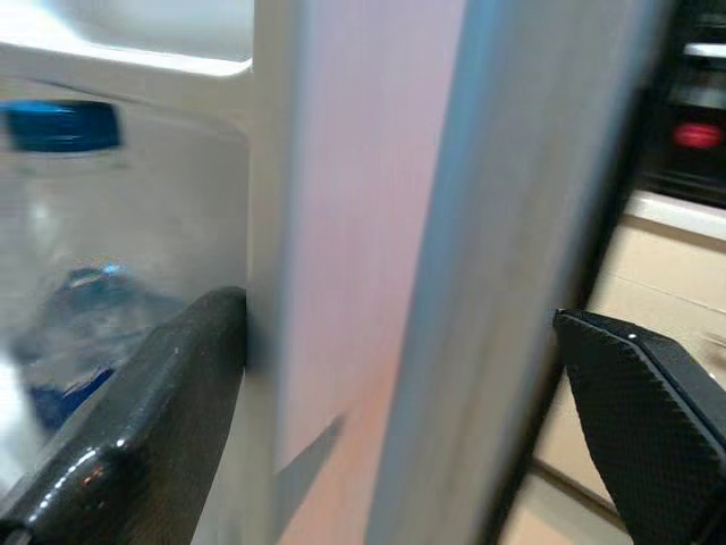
1. How far is the blue cap at 61,125 from where the picture was taken? A rough figure will do. Answer in a sentence.
I'd say 12 cm.
2. From the camera's point of view, which is nearer: pixel 95,464 or pixel 284,186? Tell me briefly.
Should be pixel 95,464.
3. Is pixel 388,369 further away from the camera than pixel 617,491?
yes
4. Could you estimate how far pixel 252,316 is from the camera? A rough figure will do. Tell me briefly.
Roughly 9 cm.
5. Compute the depth of pixel 145,90 in camera coordinates. A rough figure will do. Answer in a sentence.
It's roughly 11 cm from the lens.
6. How far into the scene is pixel 290,274, counting from the camera? A rough figure will do. Tell me briefly.
Estimated at 9 cm.
